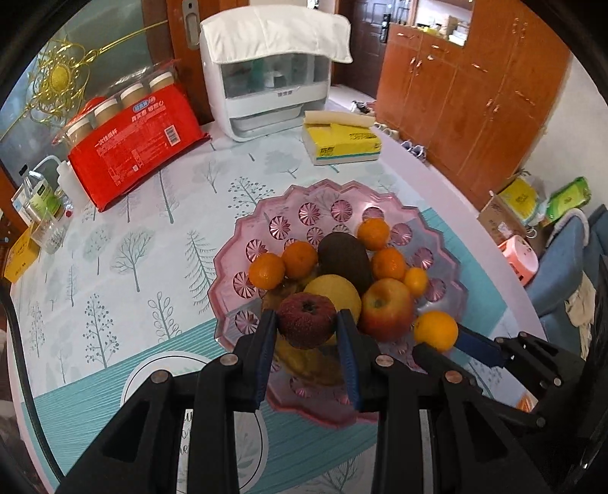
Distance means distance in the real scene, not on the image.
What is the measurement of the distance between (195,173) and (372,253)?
35.5 cm

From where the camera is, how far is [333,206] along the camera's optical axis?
11.78 inches

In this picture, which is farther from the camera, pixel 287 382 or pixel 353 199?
pixel 353 199

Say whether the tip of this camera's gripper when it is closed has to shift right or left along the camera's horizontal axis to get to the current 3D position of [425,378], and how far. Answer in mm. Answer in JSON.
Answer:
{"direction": "right", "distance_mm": 47}

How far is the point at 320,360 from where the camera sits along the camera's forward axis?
0.193 metres

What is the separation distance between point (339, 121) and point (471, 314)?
394mm

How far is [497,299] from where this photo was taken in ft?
0.924

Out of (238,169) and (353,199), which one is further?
(238,169)

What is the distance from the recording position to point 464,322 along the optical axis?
10.47 inches

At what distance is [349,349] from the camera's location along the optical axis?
0.089 meters

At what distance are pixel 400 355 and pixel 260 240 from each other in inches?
8.07

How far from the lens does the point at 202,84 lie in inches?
16.23

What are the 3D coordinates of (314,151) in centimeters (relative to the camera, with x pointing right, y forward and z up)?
(2.2, 38.7, 19.0)

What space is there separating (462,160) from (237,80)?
1712mm

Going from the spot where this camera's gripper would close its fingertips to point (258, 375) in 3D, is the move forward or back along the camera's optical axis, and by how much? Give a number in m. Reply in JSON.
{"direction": "back", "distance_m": 0.056}

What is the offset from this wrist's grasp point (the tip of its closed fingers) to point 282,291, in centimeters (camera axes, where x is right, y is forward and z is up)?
(-2.1, 11.1, 0.0)

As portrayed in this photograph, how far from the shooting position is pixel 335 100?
2196 millimetres

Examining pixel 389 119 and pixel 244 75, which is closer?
pixel 244 75

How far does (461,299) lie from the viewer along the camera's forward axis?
212 millimetres

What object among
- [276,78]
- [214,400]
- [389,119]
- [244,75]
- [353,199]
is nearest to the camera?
[214,400]

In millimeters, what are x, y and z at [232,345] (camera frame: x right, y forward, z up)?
(-61, 189, -78)

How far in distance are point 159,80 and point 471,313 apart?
0.704m

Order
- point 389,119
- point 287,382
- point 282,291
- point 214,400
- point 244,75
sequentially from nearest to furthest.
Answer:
point 214,400 < point 287,382 < point 282,291 < point 244,75 < point 389,119

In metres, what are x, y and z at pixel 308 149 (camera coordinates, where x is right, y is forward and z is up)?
(0.011, 0.422, 0.212)

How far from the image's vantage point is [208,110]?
0.476m

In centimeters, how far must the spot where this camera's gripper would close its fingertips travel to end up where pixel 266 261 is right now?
11.4

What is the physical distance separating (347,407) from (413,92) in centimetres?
208.4
